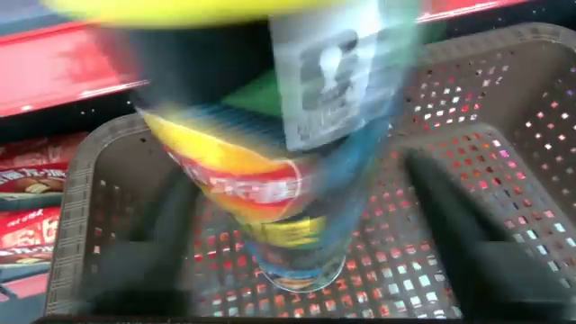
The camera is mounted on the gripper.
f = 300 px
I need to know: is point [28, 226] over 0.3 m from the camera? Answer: yes
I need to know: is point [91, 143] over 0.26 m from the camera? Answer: no
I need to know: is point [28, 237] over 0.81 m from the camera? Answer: no
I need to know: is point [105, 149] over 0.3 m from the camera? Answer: no
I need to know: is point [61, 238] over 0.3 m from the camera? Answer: no
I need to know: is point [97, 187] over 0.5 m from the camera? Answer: no
